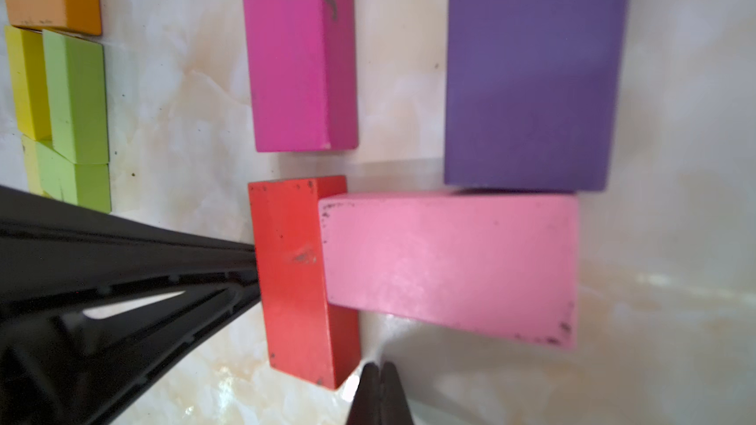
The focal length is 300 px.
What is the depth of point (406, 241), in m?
0.073
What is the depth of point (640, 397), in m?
0.067
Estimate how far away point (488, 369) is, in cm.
8.3
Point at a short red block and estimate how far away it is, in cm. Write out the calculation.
Position in the image: (312, 329)
Endpoints: (296, 179), (314, 382)
Size in the image = √((314 − 296)² + (382 − 179)²) = 204 px
Physical size ≈ 5.8 cm
Distance = focal length × physical size ÷ size in the image = 300 × 5.8 ÷ 204 = 8.5 cm
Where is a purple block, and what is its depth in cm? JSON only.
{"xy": [536, 15], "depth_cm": 5.3}
